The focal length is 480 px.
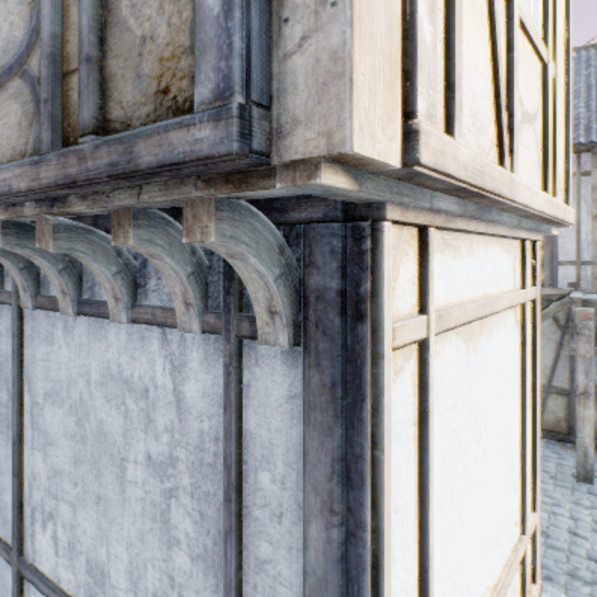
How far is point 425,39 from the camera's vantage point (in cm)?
140

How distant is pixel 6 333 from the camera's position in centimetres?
332

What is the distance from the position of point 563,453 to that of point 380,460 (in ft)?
32.0

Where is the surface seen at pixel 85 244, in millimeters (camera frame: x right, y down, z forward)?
(-1007, -256, 2176)

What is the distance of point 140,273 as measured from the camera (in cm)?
241

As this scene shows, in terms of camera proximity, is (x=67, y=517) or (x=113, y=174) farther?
(x=67, y=517)

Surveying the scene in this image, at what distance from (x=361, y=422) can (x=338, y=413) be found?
0.27 feet

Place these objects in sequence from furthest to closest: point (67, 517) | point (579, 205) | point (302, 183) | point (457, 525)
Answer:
point (579, 205), point (67, 517), point (457, 525), point (302, 183)

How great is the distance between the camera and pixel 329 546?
72.0 inches

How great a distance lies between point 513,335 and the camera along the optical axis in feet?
11.6

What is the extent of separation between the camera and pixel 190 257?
6.73ft

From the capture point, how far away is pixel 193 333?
2.22 meters

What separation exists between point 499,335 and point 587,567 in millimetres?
4898

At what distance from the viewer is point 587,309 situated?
815cm

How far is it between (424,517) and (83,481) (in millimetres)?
1909

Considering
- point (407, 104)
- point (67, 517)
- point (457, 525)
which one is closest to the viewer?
point (407, 104)

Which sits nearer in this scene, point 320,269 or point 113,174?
point 113,174

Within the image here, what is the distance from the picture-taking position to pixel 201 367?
2204 mm

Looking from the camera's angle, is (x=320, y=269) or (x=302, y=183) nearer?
(x=302, y=183)

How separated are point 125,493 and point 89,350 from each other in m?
0.80

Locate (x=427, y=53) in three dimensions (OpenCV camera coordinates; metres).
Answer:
(0.38, -0.73, 1.41)

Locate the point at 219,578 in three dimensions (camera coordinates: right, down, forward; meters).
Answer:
(-0.36, 1.22, 2.22)

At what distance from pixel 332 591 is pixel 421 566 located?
1.66 ft
